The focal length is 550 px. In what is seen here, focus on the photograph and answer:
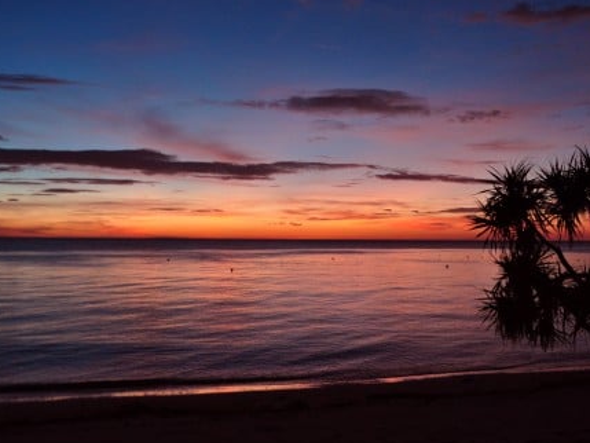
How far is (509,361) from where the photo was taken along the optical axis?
2309 centimetres

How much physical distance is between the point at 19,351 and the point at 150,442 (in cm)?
1446

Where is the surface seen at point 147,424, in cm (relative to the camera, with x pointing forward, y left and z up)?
(1291, 349, -481)

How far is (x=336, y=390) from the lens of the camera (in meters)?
16.8

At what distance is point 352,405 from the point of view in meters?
15.2

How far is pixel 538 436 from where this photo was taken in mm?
12338

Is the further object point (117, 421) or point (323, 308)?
point (323, 308)

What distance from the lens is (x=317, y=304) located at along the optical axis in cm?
4157

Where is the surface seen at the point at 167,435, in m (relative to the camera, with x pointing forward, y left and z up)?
(12.10, 2.84, -4.73)

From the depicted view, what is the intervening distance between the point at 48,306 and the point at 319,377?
2562cm

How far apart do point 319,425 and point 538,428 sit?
193 inches

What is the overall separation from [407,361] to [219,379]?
807 cm

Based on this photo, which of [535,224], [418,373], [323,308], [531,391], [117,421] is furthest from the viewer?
[323,308]

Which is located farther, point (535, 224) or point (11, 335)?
point (11, 335)

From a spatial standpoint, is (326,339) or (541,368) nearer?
(541,368)

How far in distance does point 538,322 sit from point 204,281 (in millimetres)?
56098

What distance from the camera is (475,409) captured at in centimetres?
1482

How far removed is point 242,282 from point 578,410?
48926mm

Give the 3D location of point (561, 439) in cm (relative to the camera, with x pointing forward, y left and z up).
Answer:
(1213, -554, -455)

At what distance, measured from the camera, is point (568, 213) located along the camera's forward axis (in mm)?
9515

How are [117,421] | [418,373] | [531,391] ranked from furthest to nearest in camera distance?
[418,373]
[531,391]
[117,421]

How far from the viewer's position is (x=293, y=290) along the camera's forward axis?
173ft

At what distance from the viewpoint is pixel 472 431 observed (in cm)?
1279
